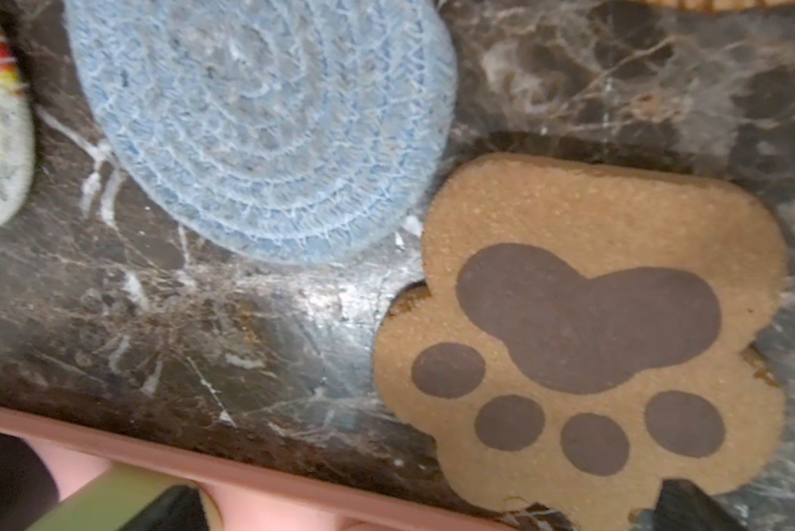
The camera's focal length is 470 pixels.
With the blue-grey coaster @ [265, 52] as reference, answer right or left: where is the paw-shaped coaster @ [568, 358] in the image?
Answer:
Right
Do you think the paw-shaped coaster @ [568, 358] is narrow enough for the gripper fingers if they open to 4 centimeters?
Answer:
No
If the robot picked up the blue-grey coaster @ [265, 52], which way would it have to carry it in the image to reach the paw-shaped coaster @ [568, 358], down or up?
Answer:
Down
